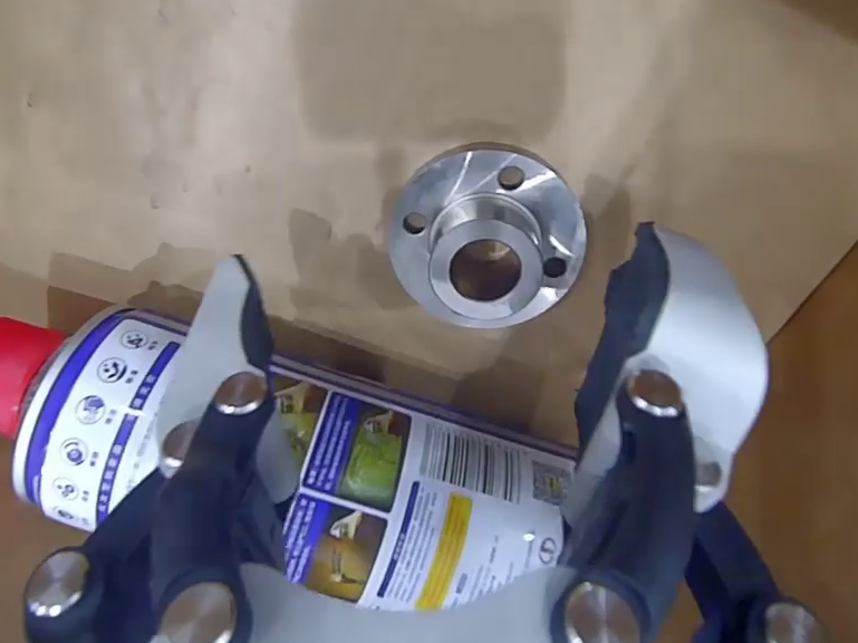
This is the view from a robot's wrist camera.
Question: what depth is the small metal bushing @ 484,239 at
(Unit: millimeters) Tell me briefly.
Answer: About 146 mm.

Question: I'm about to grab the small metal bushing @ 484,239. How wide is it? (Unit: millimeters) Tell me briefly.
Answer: Something like 55 mm.

